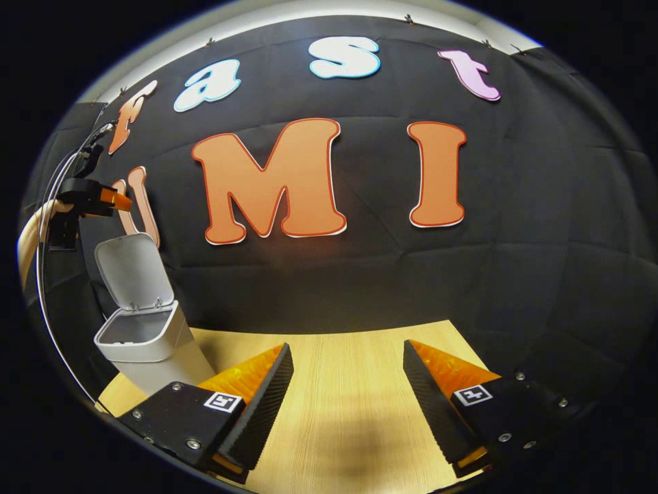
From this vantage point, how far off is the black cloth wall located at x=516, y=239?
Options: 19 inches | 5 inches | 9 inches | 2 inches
19 inches
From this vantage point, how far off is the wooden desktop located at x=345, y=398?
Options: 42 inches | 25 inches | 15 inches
15 inches
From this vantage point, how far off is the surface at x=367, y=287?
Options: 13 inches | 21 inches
21 inches
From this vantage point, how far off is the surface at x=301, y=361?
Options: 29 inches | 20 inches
20 inches
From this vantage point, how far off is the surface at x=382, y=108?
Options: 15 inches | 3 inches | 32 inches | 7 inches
15 inches
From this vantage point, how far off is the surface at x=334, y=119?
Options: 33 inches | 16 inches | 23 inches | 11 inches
16 inches
